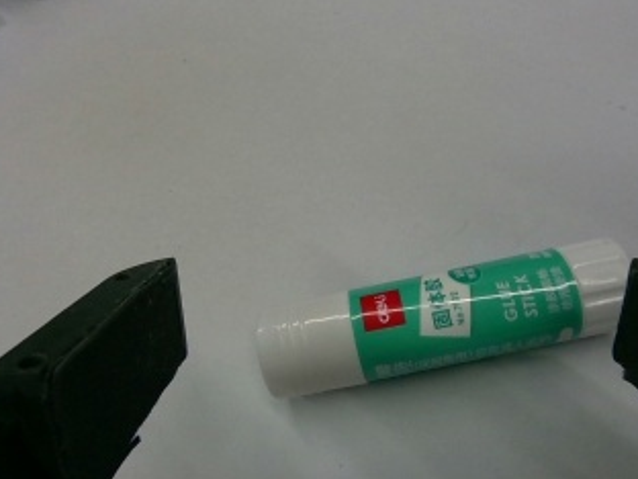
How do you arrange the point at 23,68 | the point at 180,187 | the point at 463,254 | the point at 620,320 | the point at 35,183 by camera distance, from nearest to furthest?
the point at 620,320
the point at 463,254
the point at 180,187
the point at 35,183
the point at 23,68

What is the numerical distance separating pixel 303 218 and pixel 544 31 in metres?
0.14

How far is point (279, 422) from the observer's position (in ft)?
0.42

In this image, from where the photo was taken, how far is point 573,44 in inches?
7.39

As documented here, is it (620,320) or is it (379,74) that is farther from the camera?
(379,74)

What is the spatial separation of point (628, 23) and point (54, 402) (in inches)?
9.61

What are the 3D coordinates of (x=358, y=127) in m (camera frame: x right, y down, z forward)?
(0.017, -0.048, 0.189)

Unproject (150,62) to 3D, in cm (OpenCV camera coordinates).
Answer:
(-9.4, -9.9, 25.8)

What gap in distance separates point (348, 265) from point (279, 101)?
0.10m

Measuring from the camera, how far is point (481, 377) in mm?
122

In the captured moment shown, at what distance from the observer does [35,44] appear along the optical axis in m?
0.30

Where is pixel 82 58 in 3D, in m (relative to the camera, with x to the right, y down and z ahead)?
(-0.141, -0.109, 0.278)

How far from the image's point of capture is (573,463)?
10.5 centimetres

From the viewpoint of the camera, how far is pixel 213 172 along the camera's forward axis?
0.19m

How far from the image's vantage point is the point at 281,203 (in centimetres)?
17.5

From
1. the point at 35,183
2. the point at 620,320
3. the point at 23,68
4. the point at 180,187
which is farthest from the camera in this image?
the point at 23,68

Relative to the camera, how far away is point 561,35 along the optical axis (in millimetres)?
192

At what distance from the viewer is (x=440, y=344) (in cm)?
11.1

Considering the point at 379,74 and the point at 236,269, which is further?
the point at 379,74

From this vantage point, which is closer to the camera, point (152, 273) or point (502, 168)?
point (152, 273)

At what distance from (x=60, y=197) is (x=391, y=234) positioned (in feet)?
0.50

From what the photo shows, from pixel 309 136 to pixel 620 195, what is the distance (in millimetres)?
121
